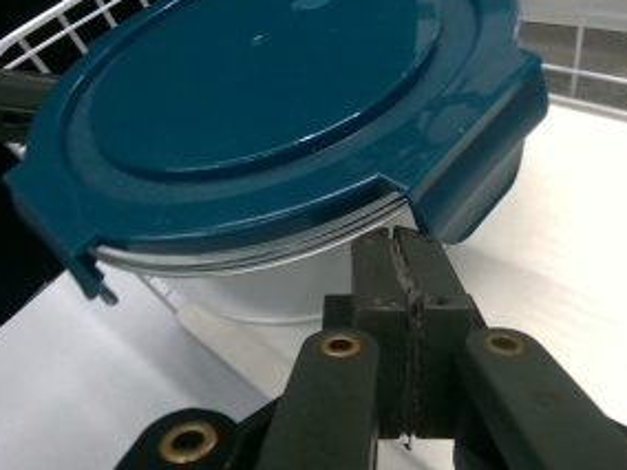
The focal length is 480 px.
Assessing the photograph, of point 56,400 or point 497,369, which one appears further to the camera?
point 56,400

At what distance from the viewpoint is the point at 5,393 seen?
1.459ft

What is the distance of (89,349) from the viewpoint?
45.0 centimetres

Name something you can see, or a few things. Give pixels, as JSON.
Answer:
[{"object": "lid clip", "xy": [480, 164]}]

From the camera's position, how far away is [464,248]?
0.389 meters

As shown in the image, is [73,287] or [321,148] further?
[73,287]

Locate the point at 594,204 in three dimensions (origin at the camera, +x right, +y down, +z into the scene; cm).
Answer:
(23.7, -2.6, 38.5)

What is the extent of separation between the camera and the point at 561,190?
1.321 ft

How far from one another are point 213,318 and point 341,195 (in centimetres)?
32.3

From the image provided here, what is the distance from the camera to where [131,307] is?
0.468 meters

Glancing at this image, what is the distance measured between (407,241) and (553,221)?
333mm

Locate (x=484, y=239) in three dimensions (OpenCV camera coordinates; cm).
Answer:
(14.3, 0.4, 39.1)

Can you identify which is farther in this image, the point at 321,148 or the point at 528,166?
the point at 528,166

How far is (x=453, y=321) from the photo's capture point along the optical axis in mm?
75

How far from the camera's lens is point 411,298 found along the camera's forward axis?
81 millimetres

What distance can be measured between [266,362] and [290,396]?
1.052 feet

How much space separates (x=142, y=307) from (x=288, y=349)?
0.169m

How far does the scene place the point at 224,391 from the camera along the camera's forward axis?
0.382 m
